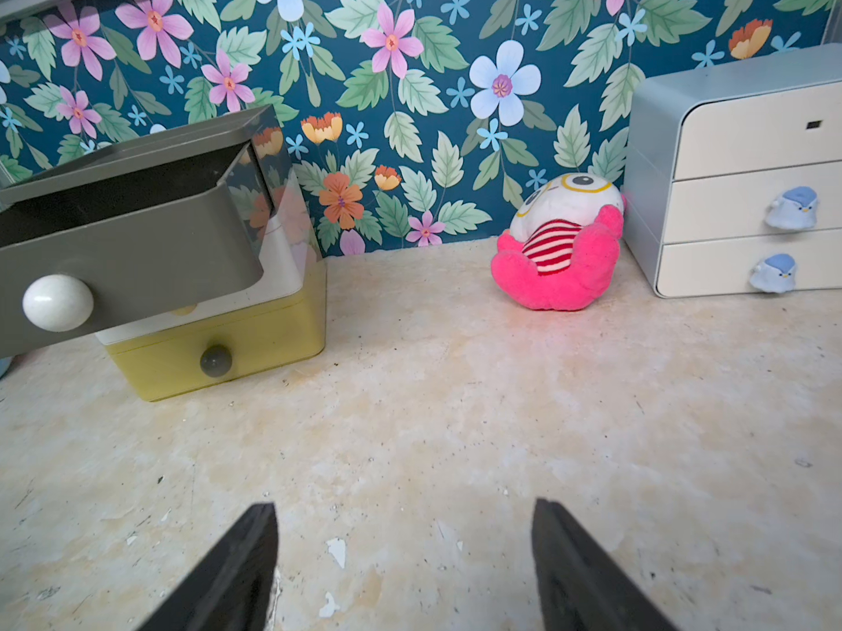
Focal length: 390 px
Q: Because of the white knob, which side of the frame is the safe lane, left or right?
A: right
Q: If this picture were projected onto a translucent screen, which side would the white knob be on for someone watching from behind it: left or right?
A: right
